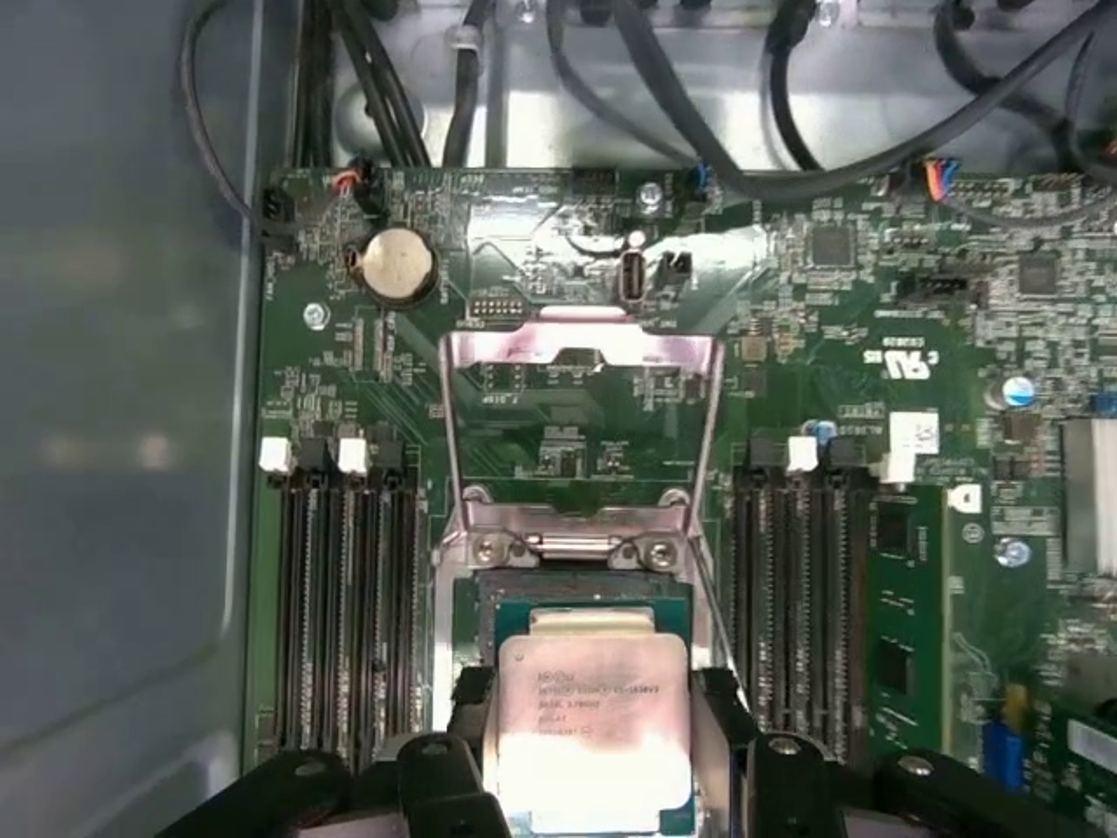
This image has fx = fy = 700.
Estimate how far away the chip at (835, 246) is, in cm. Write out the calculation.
Physical size ≈ 1.2 cm
Endpoints: (810, 246), (854, 246)
Apparent size = 854 - 810 = 44 px
Distance = focal length * physical size / apparent size = 700 * 1.2 / 44 = 19.1 cm
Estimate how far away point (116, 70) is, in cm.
13.6
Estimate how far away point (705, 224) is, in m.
0.197
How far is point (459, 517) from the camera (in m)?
0.191
